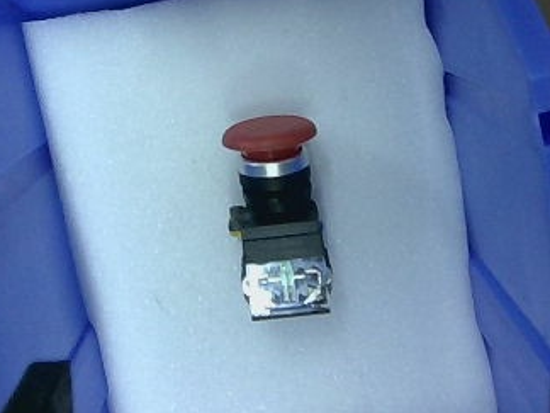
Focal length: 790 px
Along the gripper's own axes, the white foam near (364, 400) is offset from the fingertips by 34 millimetres to the right, 101 millimetres down and 182 millimetres forward.
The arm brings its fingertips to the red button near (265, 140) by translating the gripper 10 millimetres to the left, 23 millimetres up and 146 millimetres forward.
